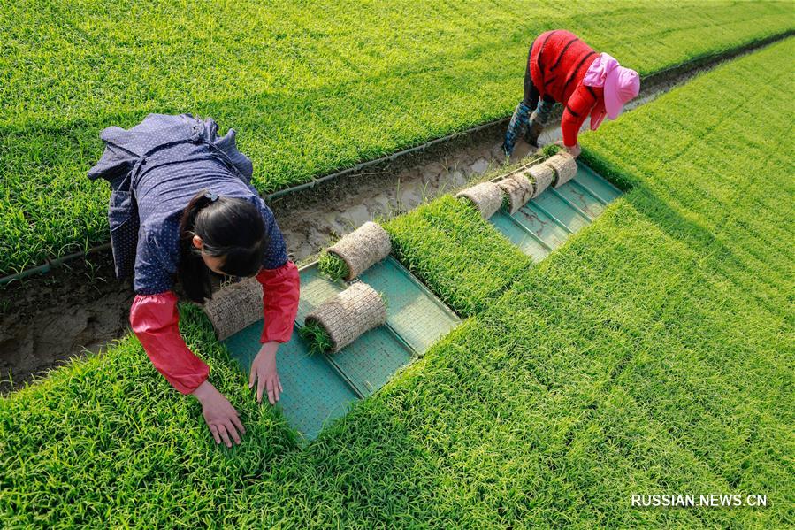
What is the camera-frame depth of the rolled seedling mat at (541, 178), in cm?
480.1
